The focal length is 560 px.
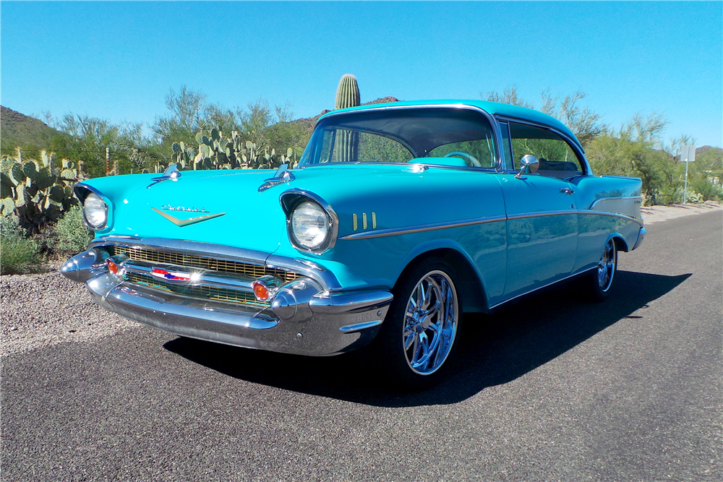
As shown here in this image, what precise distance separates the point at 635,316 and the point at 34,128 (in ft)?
76.4

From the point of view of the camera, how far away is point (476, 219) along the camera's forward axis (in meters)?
3.10

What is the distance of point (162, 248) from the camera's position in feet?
8.91

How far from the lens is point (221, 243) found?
2578mm

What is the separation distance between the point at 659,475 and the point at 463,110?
7.63ft

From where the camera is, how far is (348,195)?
2.47 metres

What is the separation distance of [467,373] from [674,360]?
136cm

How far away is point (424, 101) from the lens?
3762 millimetres

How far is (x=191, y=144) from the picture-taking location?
51.4ft

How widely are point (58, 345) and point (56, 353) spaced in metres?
0.16

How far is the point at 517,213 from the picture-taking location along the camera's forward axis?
11.3ft

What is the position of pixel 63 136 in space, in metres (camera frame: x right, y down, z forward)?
(-8.03, -2.81, 15.12)

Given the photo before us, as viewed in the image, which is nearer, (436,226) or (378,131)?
(436,226)

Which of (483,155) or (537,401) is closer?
(537,401)

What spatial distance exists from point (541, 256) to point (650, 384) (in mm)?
1042

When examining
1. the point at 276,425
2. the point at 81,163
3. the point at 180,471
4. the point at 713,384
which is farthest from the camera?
the point at 81,163

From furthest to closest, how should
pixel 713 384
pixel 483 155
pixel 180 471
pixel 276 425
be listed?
pixel 483 155
pixel 713 384
pixel 276 425
pixel 180 471

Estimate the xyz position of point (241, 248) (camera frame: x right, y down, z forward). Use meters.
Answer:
(-0.54, 0.04, 2.51)

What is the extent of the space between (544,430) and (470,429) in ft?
1.07

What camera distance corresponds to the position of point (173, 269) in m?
2.73

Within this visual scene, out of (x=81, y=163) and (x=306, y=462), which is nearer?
(x=306, y=462)

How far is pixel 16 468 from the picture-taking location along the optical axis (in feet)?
6.79

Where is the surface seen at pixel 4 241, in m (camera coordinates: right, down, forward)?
(-3.66, 0.00, 5.75)
